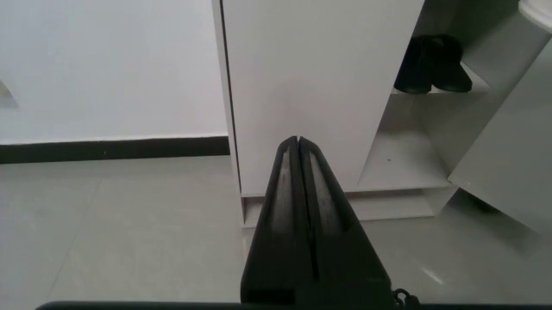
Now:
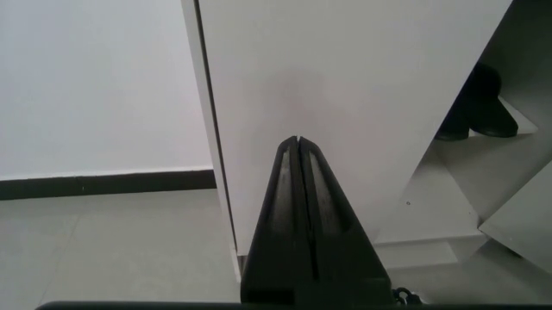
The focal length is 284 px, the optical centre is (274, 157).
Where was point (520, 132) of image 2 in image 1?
[475, 88]
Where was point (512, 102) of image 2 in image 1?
[471, 66]
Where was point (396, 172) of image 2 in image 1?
[369, 112]
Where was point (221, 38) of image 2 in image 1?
out of view
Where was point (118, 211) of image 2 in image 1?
[136, 172]
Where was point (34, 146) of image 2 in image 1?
[67, 112]
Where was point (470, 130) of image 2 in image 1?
[432, 86]
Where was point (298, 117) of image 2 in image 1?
[291, 59]
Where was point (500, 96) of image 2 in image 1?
[462, 62]
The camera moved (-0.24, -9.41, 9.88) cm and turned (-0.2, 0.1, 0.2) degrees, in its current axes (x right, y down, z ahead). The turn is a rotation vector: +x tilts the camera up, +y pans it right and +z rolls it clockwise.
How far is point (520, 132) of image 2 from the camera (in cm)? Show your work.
Match in image 1: (475, 88)
Lens distortion: small
Without the rotation = (475, 88) rotated by (0.2, -0.1, -0.2) degrees = (474, 86)
Disparity in x = 474 - 520 = -46 px
Pixels from centre = 474 - 274 = 200 px
Depth = (focal length * move right - pixels from centre * move ahead) / disparity = (284 * (-0.24) - 200 * 9.88) / (-46) = (-68.16 - 1976) / (-46) = -2044.16 / (-46) = 44.4 cm
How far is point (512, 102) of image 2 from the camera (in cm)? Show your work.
Match in image 1: (471, 66)
Lens distortion: small
Without the rotation = (471, 66) rotated by (0.2, -0.1, -0.2) degrees = (470, 64)
Disparity in x = 470 - 512 = -42 px
Pixels from centre = 470 - 274 = 196 px
Depth = (focal length * move right - pixels from centre * move ahead) / disparity = (284 * (-0.24) - 196 * 9.88) / (-42) = (-68.16 - 1936.48) / (-42) = -2004.64 / (-42) = 47.7 cm
